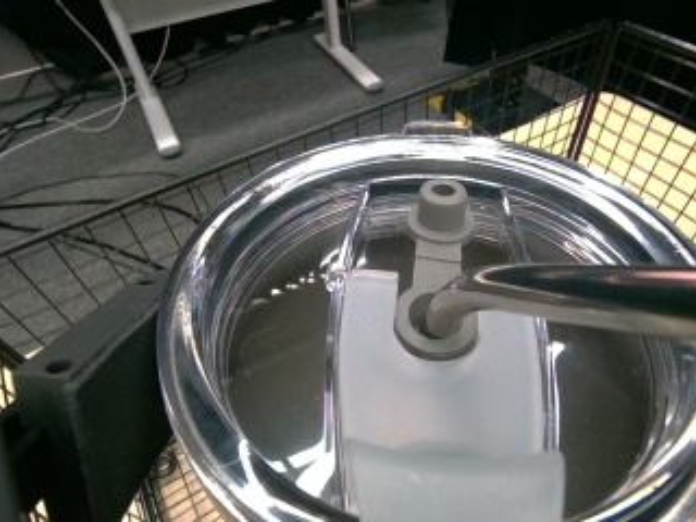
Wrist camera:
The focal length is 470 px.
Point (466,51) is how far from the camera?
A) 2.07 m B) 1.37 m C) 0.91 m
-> B
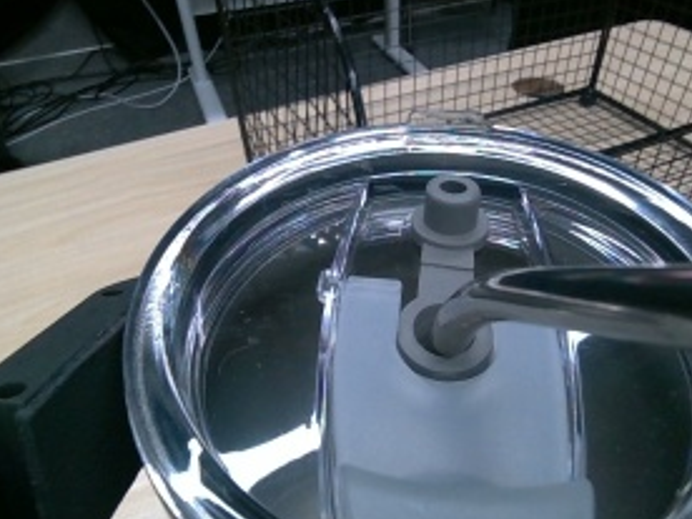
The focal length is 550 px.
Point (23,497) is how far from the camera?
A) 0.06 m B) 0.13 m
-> A
